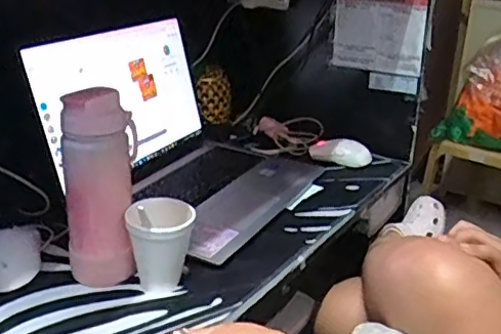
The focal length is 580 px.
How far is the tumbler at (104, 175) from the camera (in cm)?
67.1
